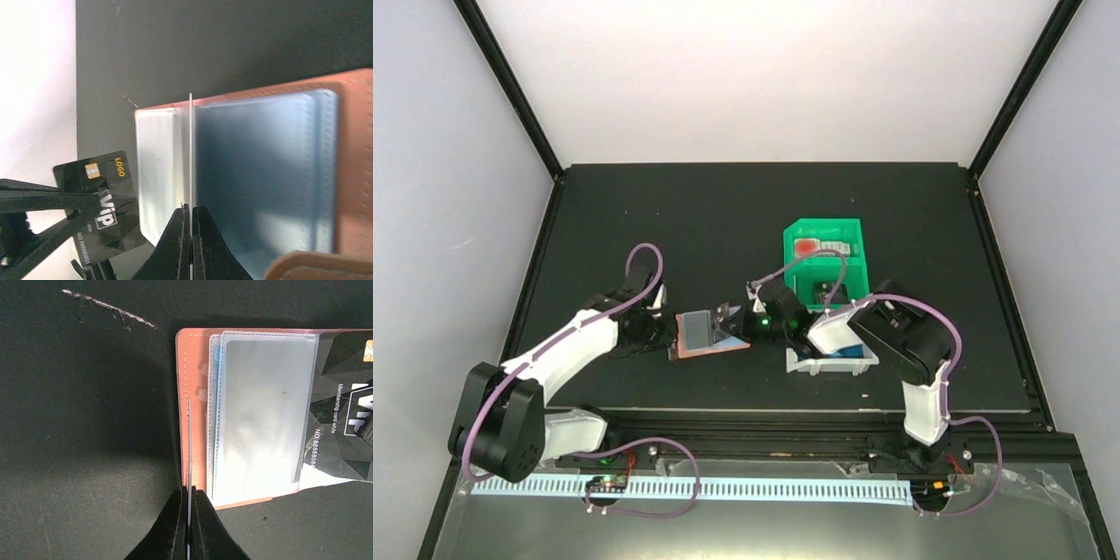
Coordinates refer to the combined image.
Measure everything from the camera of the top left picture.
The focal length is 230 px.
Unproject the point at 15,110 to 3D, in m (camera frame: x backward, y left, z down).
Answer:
(-0.474, 0.355, -0.064)

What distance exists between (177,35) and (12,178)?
538 millimetres

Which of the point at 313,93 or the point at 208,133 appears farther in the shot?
the point at 208,133

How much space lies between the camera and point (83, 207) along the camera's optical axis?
0.167m

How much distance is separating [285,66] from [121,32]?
0.646 feet

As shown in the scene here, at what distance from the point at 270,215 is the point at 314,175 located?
0.021m

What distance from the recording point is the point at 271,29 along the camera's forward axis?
8.6cm

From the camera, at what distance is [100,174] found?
17.4cm

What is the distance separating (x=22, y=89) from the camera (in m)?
0.472

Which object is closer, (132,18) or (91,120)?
(132,18)

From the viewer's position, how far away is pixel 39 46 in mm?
472

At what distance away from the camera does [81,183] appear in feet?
0.560

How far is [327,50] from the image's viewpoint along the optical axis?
7.0 centimetres

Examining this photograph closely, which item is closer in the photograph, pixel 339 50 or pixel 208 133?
pixel 339 50

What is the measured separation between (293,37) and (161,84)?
99 millimetres

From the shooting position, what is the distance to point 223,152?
9.4 cm

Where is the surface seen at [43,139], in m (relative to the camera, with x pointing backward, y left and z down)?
(-0.513, 0.318, -0.004)
